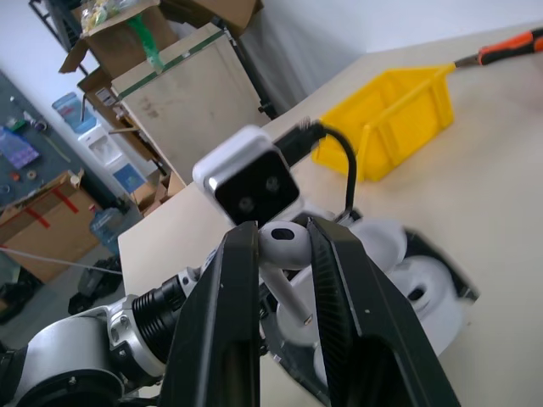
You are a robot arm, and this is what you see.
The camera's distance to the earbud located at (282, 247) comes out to 9 centimetres.
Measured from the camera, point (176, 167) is 105 centimetres away.
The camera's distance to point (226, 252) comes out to 7 centimetres.
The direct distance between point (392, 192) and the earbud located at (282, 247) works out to 32 centimetres.
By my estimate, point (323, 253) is 8 centimetres from the camera.
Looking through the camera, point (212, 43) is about 100 centimetres away.
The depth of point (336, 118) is 48 centimetres.
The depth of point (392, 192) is 38 centimetres.
